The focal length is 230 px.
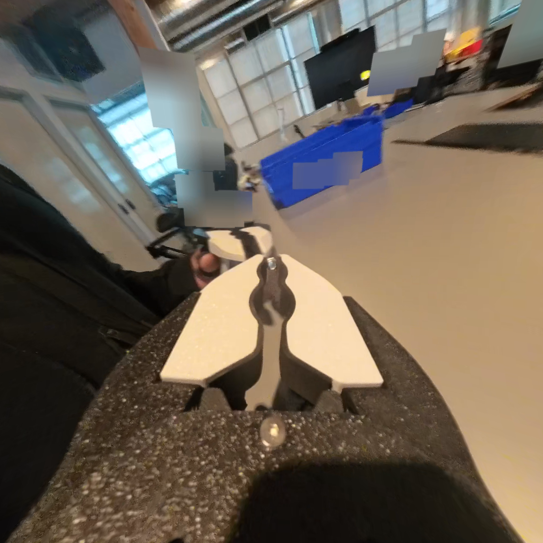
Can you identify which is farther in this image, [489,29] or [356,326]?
[489,29]

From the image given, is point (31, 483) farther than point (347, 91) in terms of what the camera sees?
No

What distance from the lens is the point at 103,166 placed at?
10.067ft

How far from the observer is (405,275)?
0.271 meters

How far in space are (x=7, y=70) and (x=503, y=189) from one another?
375.5cm

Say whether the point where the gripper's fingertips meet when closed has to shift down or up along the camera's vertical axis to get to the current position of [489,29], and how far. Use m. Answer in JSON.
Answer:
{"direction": "up", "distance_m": 3.052}

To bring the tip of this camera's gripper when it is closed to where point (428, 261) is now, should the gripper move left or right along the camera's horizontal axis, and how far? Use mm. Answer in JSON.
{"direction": "right", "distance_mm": 189}

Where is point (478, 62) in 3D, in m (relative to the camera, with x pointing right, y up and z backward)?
(3.500, 3.543, -3.854)

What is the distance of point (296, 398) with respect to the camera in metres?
0.212

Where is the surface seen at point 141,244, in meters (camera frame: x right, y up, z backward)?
(-1.745, 0.359, -3.059)

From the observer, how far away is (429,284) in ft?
0.821

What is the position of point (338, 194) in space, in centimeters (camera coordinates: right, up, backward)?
(15.4, 17.6, -52.5)

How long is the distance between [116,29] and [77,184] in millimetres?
2310

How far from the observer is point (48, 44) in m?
2.759

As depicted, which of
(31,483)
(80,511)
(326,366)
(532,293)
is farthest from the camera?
(532,293)

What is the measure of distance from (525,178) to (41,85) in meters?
4.025

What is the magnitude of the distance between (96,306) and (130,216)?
3.247 m

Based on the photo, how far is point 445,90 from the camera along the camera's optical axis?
4108 mm

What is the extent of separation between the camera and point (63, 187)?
2.293 m

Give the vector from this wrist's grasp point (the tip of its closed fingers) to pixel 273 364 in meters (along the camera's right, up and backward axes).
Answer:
(0.003, -0.112, -0.106)

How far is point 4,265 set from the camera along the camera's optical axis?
0.203 meters

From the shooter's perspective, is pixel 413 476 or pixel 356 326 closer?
pixel 413 476

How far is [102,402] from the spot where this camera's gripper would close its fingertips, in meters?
0.105

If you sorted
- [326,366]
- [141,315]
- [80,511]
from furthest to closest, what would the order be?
1. [141,315]
2. [326,366]
3. [80,511]

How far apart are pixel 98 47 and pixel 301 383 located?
16.115 feet

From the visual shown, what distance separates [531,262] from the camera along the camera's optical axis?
0.222 metres

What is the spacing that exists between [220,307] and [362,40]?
21.031 ft
